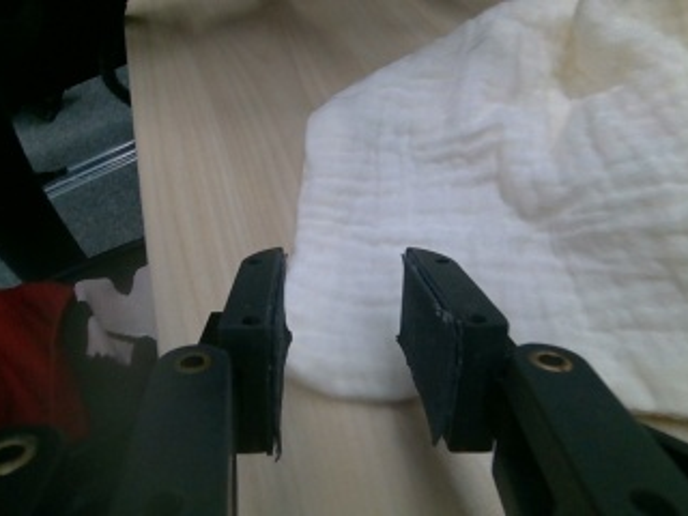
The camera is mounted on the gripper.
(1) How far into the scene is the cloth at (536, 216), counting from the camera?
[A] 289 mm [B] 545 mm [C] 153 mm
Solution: [C] 153 mm
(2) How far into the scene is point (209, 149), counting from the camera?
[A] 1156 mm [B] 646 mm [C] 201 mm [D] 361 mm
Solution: [C] 201 mm
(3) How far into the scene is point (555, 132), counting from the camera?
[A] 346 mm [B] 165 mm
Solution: [B] 165 mm
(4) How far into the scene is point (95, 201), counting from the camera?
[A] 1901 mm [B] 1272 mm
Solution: [B] 1272 mm
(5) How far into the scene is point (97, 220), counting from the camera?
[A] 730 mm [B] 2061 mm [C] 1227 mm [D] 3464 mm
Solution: [C] 1227 mm
